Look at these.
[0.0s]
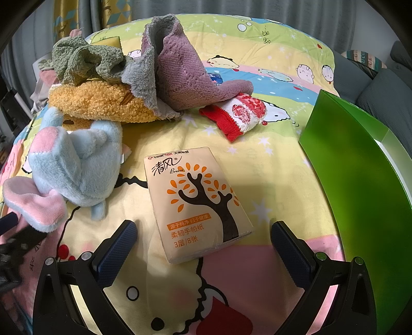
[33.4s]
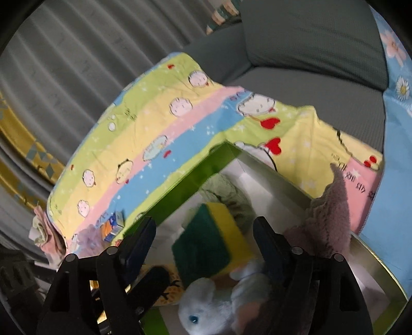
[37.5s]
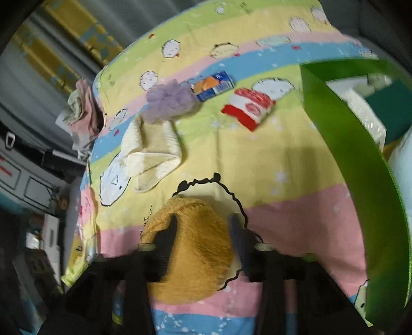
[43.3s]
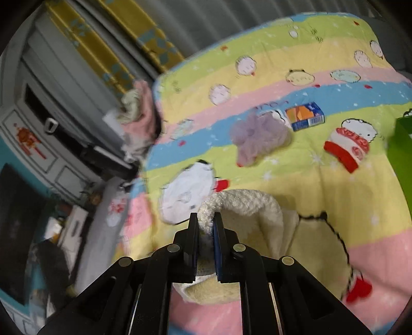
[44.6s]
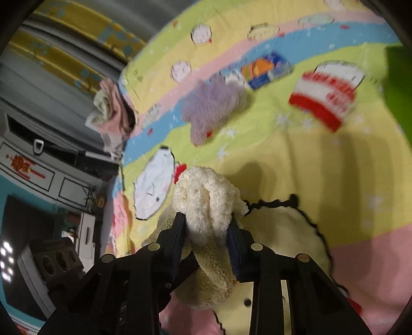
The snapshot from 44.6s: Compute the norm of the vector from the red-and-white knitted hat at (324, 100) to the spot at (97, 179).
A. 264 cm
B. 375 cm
A
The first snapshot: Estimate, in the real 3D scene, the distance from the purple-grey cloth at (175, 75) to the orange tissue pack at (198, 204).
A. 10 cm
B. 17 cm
A
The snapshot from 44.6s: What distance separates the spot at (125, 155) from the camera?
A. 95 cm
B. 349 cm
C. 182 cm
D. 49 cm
D
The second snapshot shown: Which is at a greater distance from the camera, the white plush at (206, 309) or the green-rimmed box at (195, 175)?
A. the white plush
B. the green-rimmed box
B
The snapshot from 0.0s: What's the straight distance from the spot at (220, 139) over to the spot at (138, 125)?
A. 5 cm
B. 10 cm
B
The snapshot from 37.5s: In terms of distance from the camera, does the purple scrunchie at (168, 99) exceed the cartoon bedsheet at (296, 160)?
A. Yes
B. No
A
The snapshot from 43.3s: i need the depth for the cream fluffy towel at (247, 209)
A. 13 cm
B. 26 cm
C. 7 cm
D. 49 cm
A
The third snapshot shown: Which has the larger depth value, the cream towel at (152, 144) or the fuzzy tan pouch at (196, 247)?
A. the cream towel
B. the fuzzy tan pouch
A
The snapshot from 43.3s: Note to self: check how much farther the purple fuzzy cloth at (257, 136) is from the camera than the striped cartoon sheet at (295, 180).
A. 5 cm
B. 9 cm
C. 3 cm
A
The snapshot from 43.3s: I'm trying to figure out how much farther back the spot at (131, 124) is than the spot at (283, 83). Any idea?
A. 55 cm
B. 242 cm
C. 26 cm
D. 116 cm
C
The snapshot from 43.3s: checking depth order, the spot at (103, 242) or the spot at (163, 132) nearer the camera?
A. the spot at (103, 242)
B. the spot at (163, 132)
B
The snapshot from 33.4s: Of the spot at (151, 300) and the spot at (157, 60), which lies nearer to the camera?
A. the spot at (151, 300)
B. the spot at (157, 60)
A
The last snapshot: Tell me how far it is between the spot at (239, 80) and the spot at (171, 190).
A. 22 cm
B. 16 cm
A
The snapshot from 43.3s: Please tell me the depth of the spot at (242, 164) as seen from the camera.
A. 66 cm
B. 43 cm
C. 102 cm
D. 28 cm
D
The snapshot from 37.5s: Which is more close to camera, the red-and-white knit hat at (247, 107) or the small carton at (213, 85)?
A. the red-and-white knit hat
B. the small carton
A
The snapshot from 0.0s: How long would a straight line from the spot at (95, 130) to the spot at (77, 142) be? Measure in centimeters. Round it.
2 cm.
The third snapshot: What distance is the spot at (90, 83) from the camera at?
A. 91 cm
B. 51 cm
B
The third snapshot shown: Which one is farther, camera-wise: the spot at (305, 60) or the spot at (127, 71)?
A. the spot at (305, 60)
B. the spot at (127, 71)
B
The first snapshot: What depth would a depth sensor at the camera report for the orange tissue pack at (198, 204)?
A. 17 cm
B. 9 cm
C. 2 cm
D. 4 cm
B
